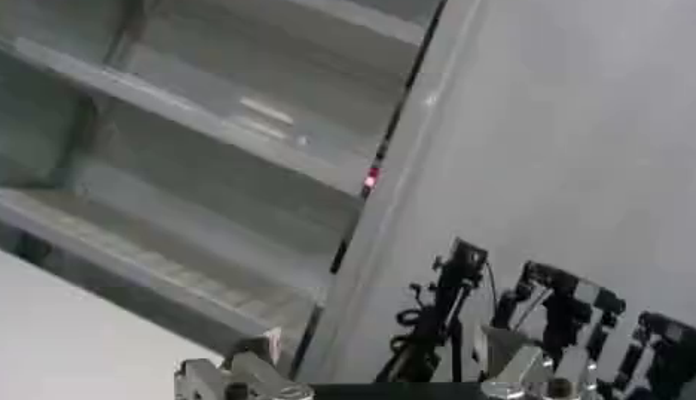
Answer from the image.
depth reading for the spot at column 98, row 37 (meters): 1.45
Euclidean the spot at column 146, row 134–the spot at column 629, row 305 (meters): 1.56
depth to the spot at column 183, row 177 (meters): 1.48
